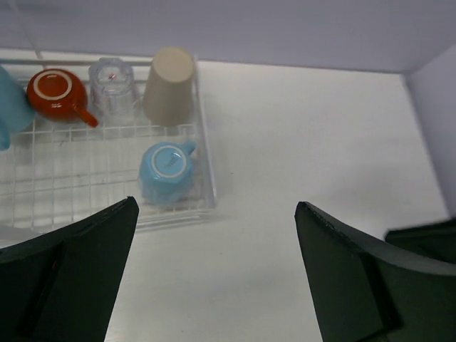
Prompt: Not the length, the width: how wide is the blue mug near (165, 179)? Tell me briefly.
Response: The blue mug near (165, 179): about 72 mm.

Prompt: How far is the blue mug near (165, 179) from the beige cup near (167, 101)? Tell me briefly.
Response: They're about 137 mm apart.

Prompt: What is the distance between the orange-red cup near (55, 92) and the dish rack near (67, 171), measured point to point? Tell me briefly.
Response: Best guess: 140 mm.

